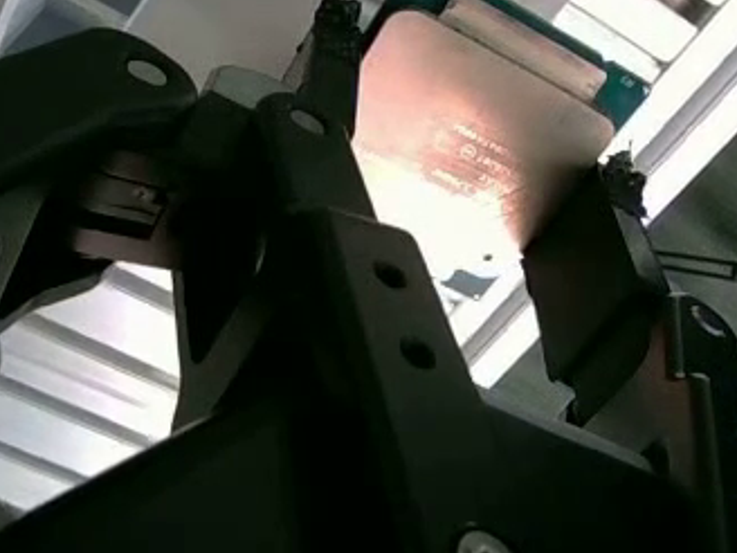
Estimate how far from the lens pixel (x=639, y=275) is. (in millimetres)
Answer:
around 125 mm
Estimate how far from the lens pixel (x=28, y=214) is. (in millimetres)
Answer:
around 95 mm
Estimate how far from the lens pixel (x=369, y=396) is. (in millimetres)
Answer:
around 73 mm
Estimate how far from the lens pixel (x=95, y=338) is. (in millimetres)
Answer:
around 367 mm
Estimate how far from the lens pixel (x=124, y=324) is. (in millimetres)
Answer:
around 362 mm
